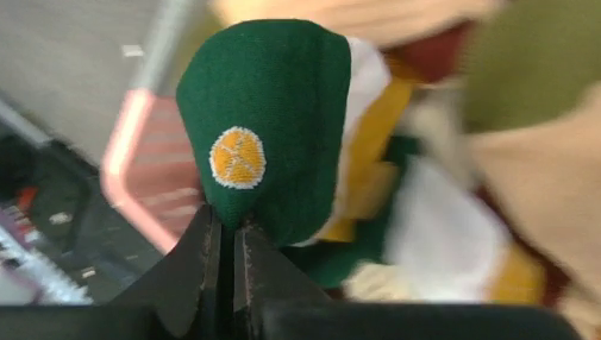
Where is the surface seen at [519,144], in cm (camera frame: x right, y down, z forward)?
(7.4, -0.9, 18.6)

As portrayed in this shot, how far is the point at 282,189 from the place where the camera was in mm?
133

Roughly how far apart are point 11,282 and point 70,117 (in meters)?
0.192

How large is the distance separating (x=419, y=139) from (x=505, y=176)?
32mm

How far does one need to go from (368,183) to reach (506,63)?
0.060 m

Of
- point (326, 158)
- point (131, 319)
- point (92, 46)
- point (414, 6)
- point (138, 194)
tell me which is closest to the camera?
point (131, 319)

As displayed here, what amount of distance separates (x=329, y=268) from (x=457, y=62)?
0.086 meters

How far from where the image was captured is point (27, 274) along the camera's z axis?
0.470 m

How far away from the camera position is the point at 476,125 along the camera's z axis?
0.627 ft

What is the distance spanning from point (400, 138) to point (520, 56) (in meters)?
0.049

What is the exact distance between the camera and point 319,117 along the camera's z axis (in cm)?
14.4

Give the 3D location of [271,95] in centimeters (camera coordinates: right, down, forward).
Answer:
(-0.7, -1.9, 12.9)

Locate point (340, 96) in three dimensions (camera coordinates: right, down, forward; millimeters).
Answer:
(11, -21, 151)

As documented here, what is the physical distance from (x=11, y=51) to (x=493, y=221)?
458mm

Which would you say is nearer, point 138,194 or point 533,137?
point 533,137

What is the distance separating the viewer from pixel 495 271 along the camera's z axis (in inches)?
7.39

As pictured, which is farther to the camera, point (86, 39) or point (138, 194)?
point (86, 39)

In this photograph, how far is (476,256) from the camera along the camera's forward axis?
0.623 ft

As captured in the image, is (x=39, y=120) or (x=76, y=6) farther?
(x=39, y=120)

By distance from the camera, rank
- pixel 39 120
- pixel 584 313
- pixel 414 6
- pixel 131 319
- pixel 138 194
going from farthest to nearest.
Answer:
pixel 39 120 → pixel 138 194 → pixel 414 6 → pixel 584 313 → pixel 131 319

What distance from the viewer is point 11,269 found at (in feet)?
1.589

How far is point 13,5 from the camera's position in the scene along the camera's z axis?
0.453m

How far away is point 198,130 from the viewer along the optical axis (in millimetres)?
128
